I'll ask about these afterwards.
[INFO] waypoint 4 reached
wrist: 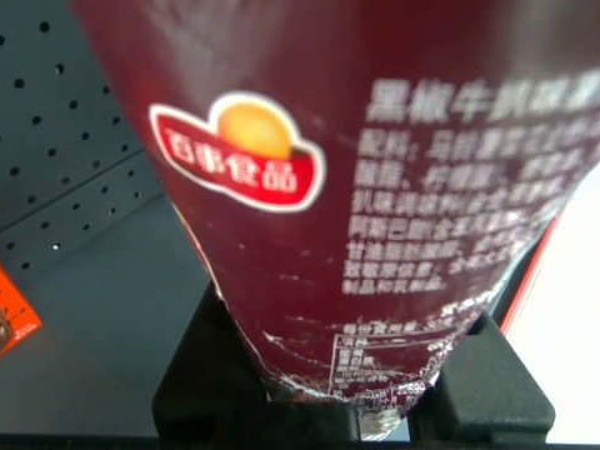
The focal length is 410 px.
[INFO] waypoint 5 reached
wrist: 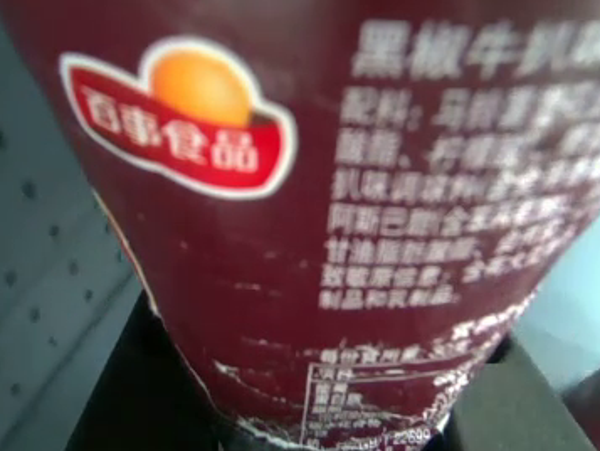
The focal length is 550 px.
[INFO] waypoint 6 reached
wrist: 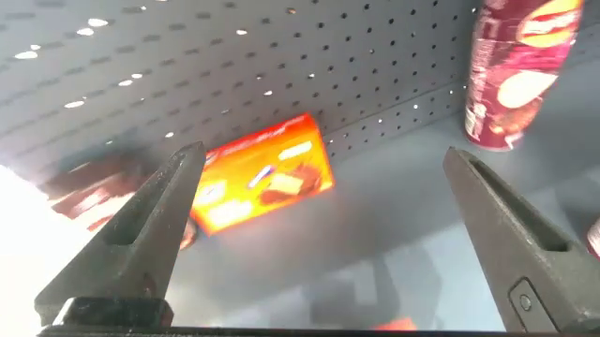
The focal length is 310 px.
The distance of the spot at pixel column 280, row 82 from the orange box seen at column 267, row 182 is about 0.118 meters.
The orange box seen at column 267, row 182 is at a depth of 0.373 meters.
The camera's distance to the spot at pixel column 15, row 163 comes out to 0.313 meters.
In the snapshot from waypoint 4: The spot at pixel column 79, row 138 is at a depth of 0.274 meters.
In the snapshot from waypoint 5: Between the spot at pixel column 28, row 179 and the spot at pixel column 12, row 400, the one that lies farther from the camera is the spot at pixel column 12, row 400.
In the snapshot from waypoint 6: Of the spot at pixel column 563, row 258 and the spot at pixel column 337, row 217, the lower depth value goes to the spot at pixel column 563, row 258.
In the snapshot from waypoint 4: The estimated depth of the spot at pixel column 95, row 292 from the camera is 0.302 meters.
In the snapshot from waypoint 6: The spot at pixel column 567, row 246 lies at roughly 0.077 meters from the camera.
